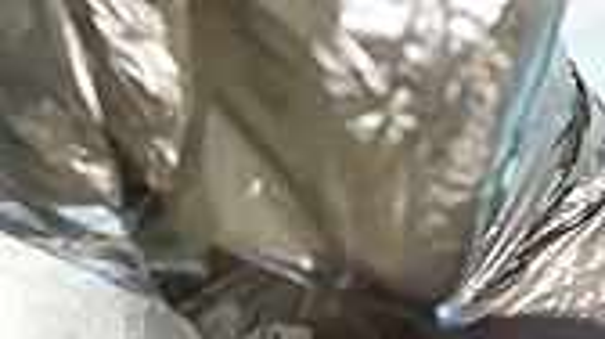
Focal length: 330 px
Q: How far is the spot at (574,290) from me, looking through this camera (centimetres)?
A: 12.8
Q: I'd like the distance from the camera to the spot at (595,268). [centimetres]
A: 13.0
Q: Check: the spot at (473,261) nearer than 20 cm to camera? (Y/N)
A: Y
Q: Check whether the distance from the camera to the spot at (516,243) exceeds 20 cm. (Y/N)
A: N
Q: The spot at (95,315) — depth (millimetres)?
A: 424
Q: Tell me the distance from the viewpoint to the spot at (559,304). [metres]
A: 0.129
